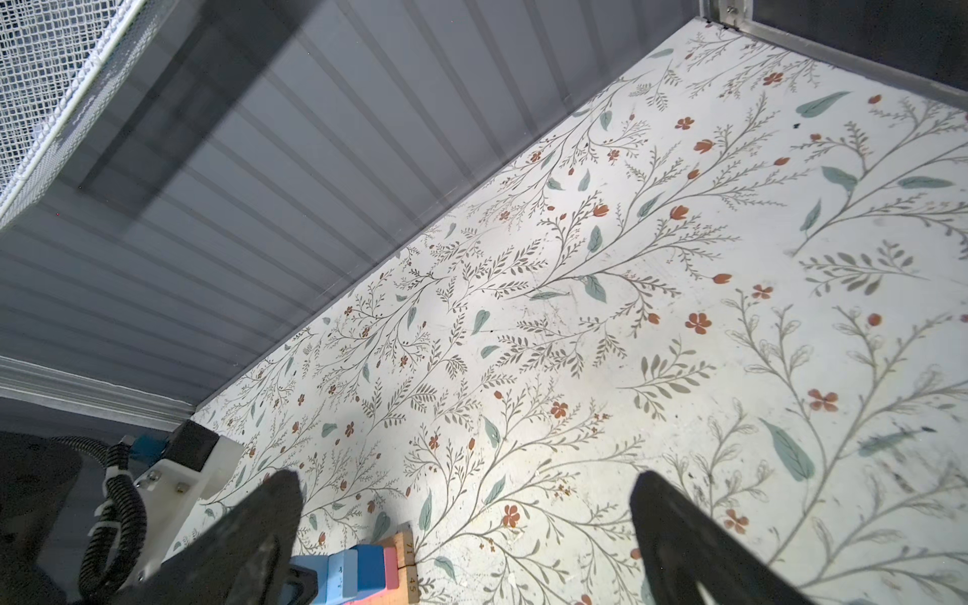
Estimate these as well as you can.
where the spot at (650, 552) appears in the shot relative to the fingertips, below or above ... Below.
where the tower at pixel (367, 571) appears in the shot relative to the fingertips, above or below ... Below.
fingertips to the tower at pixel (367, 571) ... Left: 0.078 m; down: 0.223 m; forward: 0.090 m.
